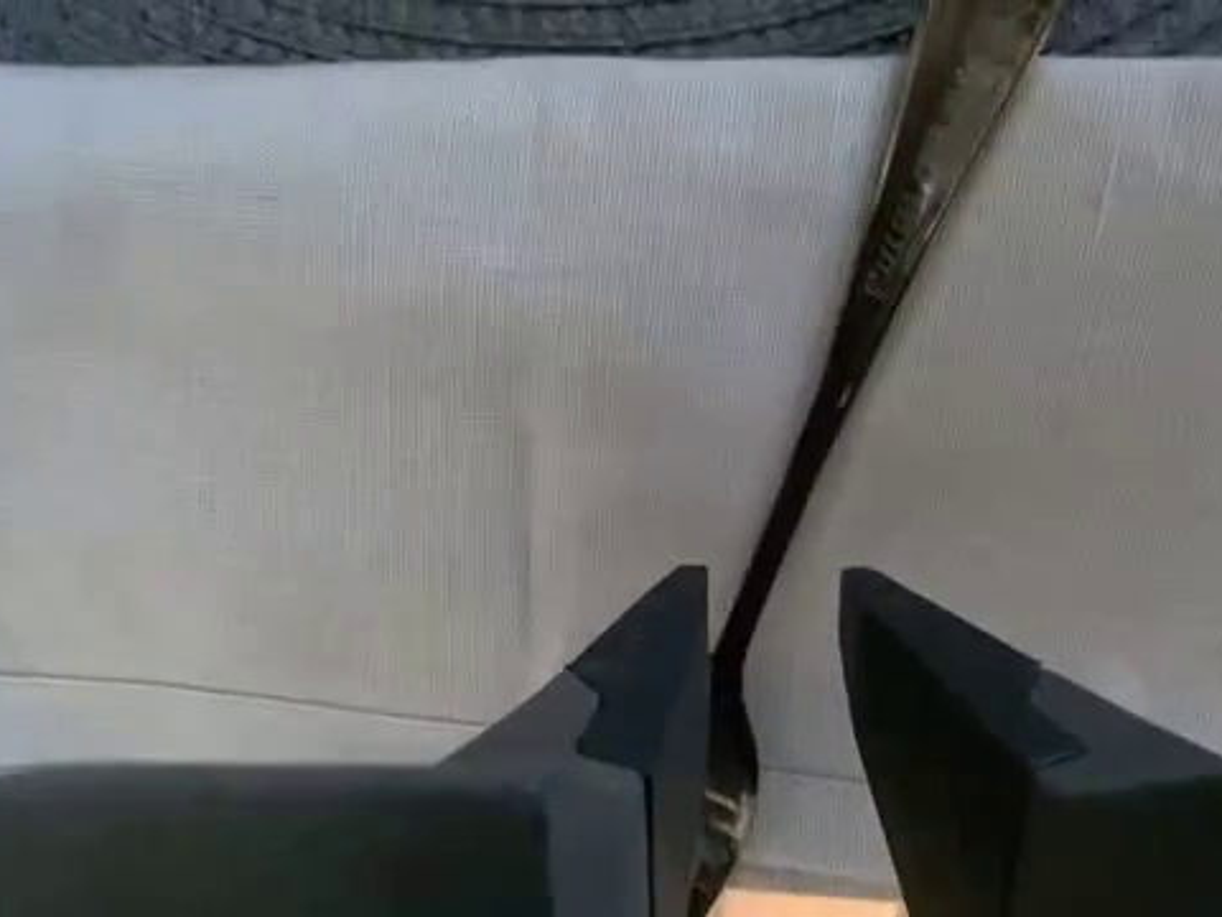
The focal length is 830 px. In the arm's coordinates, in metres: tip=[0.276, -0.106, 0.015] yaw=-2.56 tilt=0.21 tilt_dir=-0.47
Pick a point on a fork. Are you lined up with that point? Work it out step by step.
Fork: pixel (871, 284)
Spot straight below the gripper: (788, 597)
Error right in the picture: about 0.010 m
Error up in the picture: about 0.042 m
Picture right, in the arm's axes = (cos(yaw), sin(yaw)) = (cos(-2.56), sin(-2.56)) = (-0.836, -0.549)
Picture up, in the arm's axes = (-sin(yaw), cos(yaw)) = (0.549, -0.836)
Move = error right * picture right + error up * picture up = 0.010 * (-0.836, -0.549) + 0.042 * (0.549, -0.836) = (0.015, -0.041) m
Goal = tip + move = (0.276, -0.106) + (0.015, -0.041) = (0.291, -0.147) m
Distance to move = sqrt(0.015^2 + (-0.041)^2) = 0.044 m
Lined up (within 0.02 m)? 0.044 >= 0.02, so no
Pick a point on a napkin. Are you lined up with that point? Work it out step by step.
Napkin: pixel (352, 383)
Spot straight below the gripper: (788, 597)
Error right in the picture: about -0.062 m
Error up in the picture: about 0.029 m
Picture right, in the arm's axes = (cos(yaw), sin(yaw)) = (cos(-2.56), sin(-2.56)) = (-0.836, -0.549)
Picture up, in the arm's axes = (-sin(yaw), cos(yaw)) = (0.549, -0.836)
Move = error right * picture right + error up * picture up = -0.062 * (-0.836, -0.549) + 0.029 * (0.549, -0.836) = (0.068, 0.010) m
Goal = tip + move = (0.276, -0.106) + (0.068, 0.010) = (0.344, -0.096) m
Distance to move = sqrt(0.068^2 + 0.010^2) = 0.069 m
Lined up (within 0.02 m)? 0.069 >= 0.02, so no
